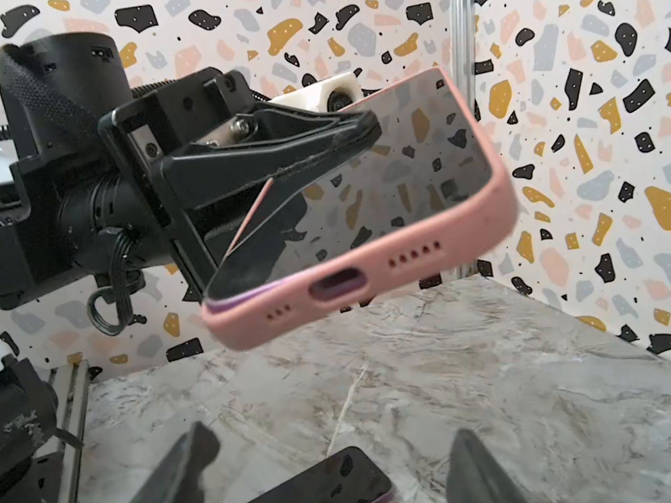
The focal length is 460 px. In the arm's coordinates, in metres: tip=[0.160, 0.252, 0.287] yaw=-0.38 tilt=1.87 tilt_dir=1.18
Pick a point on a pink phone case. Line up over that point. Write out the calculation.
Pink phone case: pixel (363, 278)
Spot straight below the gripper: (322, 453)
Error right in the picture ≈ 0.010 m
Error up in the picture ≈ 0.003 m
Picture right, in the arm's axes = (cos(yaw), sin(yaw)) = (cos(-0.38), sin(-0.38)) = (0.929, -0.371)
Picture up, in the arm's axes = (-sin(yaw), cos(yaw)) = (0.371, 0.929)
Move = error right · picture right + error up · picture up = 0.010 · (0.929, -0.371) + 0.003 · (0.371, 0.929) = (0.010, -0.001) m
Goal = tip + move = (0.160, 0.252) + (0.010, -0.001) = (0.170, 0.251) m
Distance to move = √(0.010² + (-0.001)²) = 0.010 m
Lined up already (within 0.02 m)? 0.010 < 0.02, so yes
